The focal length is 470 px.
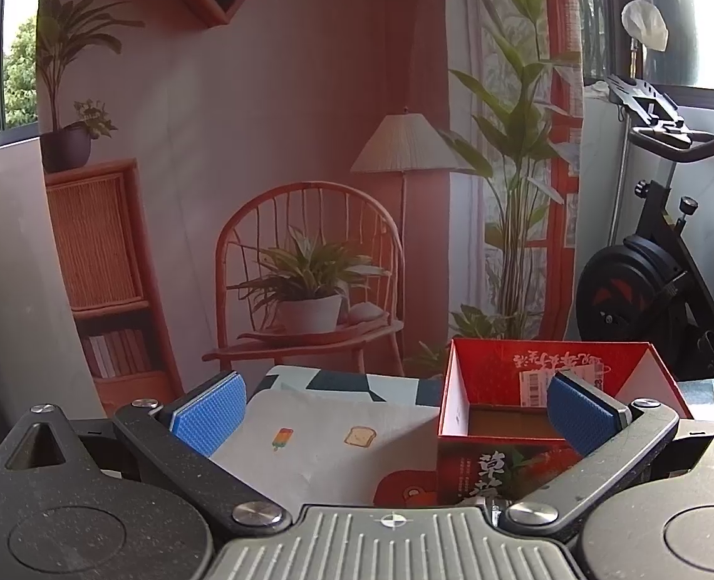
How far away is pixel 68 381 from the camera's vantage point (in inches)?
45.54

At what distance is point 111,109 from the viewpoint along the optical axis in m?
0.775

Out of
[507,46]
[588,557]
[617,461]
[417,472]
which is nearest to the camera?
[588,557]

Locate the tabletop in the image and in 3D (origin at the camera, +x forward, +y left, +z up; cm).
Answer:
(304,437), at (68.7, 8.3, -22.5)

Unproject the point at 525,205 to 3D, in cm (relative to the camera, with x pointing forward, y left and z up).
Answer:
(109.3, -41.7, 20.7)

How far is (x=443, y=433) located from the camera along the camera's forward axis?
1.659 ft

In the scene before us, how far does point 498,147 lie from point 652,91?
0.661 metres

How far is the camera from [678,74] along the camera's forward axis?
4.359 feet

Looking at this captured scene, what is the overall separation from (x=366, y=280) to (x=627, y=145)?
118.4 cm

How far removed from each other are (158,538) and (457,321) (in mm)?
1140

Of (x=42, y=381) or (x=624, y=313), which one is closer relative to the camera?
(x=42, y=381)

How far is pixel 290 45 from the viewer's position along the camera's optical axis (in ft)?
2.724

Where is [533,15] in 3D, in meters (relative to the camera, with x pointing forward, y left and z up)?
(0.926, -0.416, 0.658)

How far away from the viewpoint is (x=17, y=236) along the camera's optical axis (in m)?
1.029

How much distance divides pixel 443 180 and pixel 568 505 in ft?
3.316

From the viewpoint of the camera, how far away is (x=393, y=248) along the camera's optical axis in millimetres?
1047

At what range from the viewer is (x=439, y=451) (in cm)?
48.5
